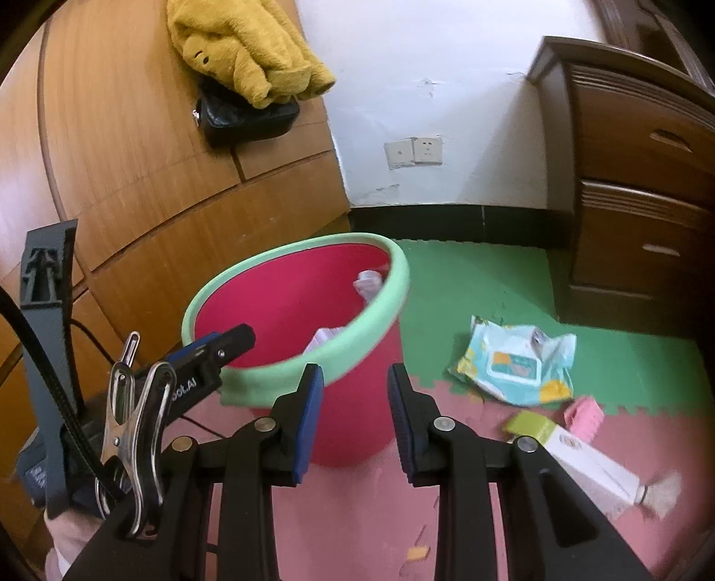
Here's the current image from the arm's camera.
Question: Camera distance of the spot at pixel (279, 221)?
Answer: 695 millimeters

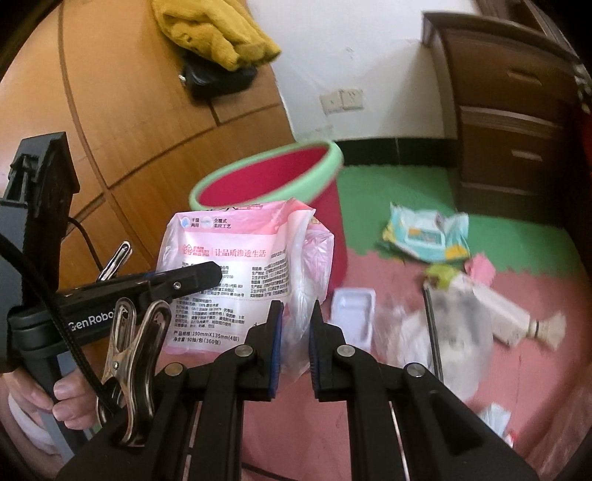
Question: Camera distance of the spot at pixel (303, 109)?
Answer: 870 millimeters

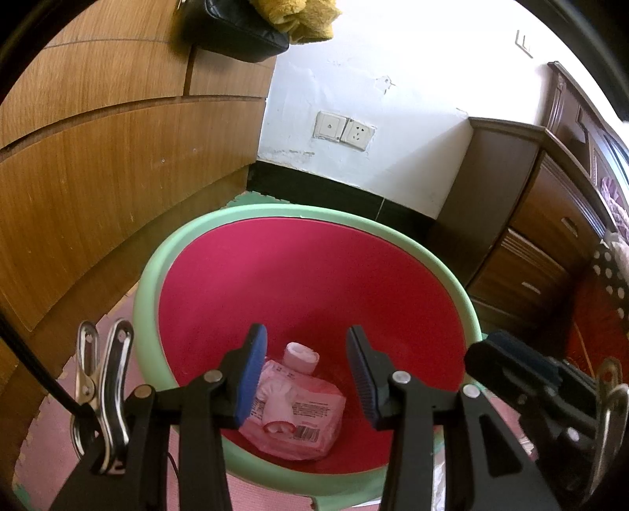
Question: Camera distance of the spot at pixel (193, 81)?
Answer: 301 millimeters

